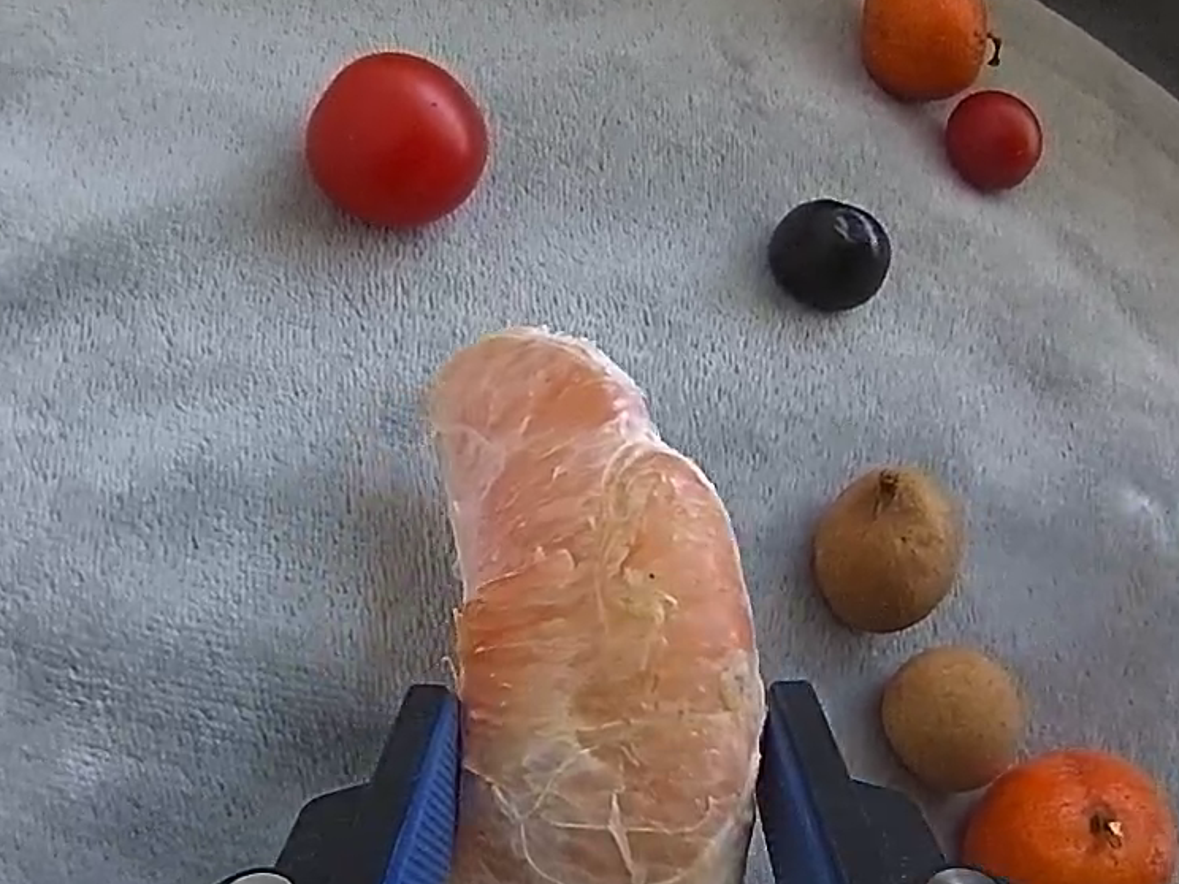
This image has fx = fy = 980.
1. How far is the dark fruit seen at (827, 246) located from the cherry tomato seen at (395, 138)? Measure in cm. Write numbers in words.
nine centimetres
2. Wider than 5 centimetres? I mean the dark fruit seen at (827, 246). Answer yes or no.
no
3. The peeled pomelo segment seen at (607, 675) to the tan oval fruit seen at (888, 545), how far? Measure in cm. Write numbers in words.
seven centimetres
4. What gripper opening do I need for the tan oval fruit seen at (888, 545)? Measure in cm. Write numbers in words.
three centimetres
